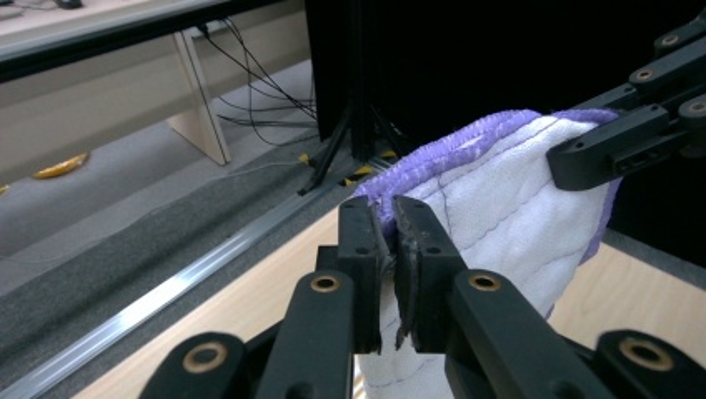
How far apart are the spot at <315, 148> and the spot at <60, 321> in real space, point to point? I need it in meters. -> 1.17
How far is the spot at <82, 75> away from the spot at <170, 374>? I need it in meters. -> 1.48
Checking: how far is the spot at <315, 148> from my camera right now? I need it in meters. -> 1.78
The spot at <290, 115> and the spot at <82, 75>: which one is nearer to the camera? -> spot at <82, 75>
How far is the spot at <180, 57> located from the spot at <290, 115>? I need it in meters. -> 0.73
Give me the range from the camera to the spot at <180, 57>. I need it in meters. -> 1.36
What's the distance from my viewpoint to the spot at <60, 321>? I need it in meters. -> 1.14
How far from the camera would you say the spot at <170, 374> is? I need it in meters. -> 0.05
